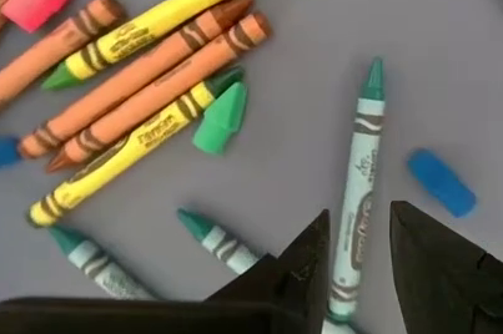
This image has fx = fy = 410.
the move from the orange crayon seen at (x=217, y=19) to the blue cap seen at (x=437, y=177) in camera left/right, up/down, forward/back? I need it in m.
0.071 m right / 0.050 m down / 0.009 m forward

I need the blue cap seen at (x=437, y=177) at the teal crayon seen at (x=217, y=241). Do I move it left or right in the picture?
left

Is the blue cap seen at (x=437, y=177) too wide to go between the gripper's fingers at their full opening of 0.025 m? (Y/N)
N

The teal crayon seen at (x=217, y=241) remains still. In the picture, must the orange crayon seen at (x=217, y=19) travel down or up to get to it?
down

